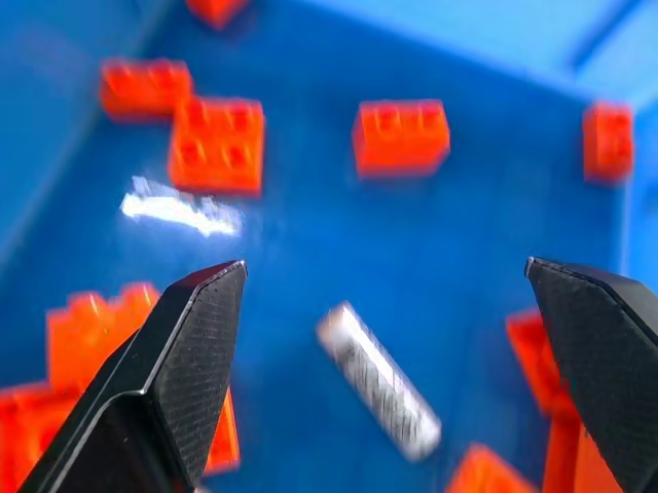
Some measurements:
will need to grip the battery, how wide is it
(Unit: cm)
about 1.7 centimeters
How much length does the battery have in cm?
about 5.9 centimeters
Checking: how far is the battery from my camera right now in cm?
about 14.0 centimeters
